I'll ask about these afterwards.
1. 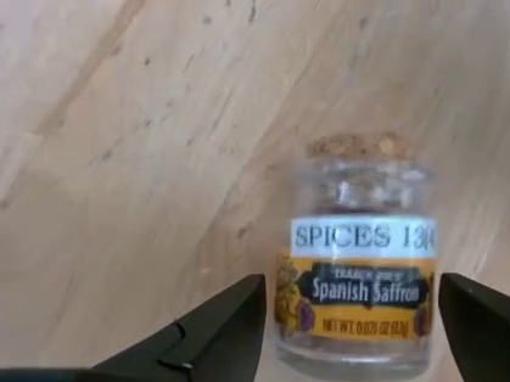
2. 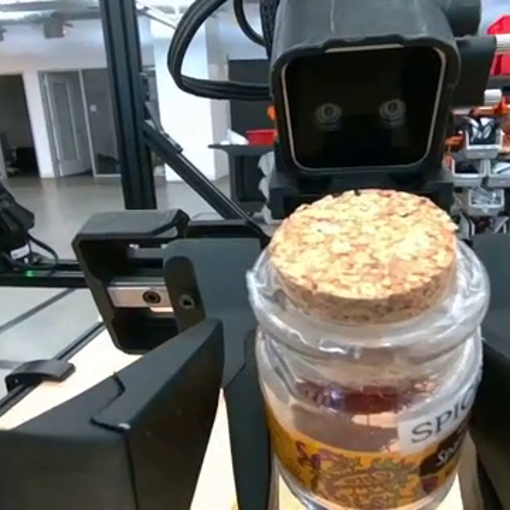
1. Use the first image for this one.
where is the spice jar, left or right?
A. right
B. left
A
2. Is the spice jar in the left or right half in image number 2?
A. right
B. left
A
